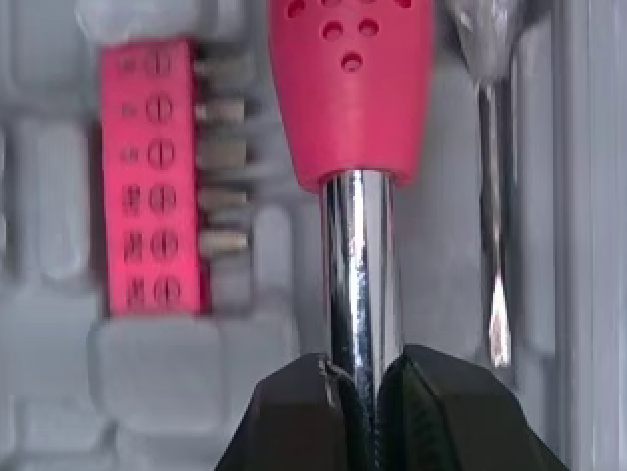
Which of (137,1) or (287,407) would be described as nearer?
(287,407)

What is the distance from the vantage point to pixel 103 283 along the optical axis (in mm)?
143

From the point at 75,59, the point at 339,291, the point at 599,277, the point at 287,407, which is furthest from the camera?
the point at 75,59

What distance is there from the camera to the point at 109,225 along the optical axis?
13.9cm

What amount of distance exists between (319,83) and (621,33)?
60 millimetres

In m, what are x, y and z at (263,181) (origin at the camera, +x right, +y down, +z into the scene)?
(-0.009, -0.010, 0.144)

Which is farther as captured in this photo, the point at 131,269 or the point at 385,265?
the point at 131,269

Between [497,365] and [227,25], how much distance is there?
7.6 cm

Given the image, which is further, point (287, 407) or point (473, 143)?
point (473, 143)

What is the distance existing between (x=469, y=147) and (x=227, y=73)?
4.5 centimetres

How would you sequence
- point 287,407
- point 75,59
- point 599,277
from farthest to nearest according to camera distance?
1. point 75,59
2. point 599,277
3. point 287,407

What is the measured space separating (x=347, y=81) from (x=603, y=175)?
0.175ft

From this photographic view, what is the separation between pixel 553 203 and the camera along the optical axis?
135 mm

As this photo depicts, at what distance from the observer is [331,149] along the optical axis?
0.339 feet

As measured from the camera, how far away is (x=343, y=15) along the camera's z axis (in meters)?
0.10

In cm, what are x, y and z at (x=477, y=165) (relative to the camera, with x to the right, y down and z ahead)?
(2.9, -1.2, 14.0)

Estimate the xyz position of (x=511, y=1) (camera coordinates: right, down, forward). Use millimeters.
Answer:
(34, -39, 137)

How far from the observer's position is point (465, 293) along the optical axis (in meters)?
0.14

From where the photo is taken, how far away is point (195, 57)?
0.467 ft

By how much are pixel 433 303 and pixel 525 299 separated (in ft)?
0.05

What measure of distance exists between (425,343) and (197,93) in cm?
6.1

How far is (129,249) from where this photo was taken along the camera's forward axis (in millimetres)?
137

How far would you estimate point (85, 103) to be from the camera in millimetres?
156
